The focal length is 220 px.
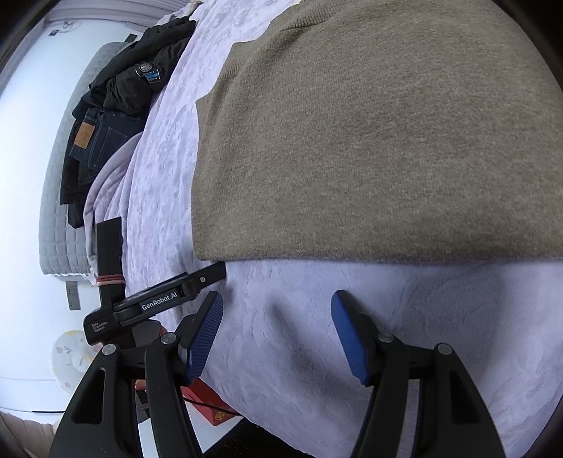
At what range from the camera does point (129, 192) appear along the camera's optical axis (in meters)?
0.567

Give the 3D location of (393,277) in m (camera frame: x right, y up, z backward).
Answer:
(0.065, -0.020, -0.107)

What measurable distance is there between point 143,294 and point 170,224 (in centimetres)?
20.0

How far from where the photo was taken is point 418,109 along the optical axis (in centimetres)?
6.9

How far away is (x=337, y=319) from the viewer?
0.108 meters

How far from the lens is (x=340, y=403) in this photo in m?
0.123

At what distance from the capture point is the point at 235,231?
187 millimetres

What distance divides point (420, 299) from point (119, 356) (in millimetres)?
148

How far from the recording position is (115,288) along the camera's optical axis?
0.150m

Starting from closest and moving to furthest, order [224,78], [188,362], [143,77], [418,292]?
[188,362], [418,292], [224,78], [143,77]

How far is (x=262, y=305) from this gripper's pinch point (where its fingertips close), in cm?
5.6

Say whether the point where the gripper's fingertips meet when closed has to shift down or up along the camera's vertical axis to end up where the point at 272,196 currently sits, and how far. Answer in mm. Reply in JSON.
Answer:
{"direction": "up", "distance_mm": 69}

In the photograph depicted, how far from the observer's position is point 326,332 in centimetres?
13.5

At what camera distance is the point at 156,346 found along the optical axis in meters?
0.071

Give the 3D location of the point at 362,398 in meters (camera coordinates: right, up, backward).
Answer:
(0.060, -0.109, -0.112)

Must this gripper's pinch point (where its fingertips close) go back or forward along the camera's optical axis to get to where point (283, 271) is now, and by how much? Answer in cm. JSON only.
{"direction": "forward", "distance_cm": 3.3}

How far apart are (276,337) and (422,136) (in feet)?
0.559

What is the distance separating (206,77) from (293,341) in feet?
1.302

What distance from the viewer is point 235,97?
183mm

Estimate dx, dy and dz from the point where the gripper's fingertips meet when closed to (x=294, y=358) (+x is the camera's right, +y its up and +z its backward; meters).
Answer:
(0.014, -0.056, -0.024)

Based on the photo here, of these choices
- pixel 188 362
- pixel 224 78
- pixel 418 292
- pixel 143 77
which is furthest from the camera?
pixel 143 77

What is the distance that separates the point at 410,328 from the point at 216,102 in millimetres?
294

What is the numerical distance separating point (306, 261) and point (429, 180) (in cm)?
9.6

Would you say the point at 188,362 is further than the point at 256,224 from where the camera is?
No

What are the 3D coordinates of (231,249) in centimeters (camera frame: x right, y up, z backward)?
(-3.9, -0.8, -19.1)

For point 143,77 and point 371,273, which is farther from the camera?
point 143,77

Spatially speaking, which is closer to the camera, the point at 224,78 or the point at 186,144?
the point at 224,78
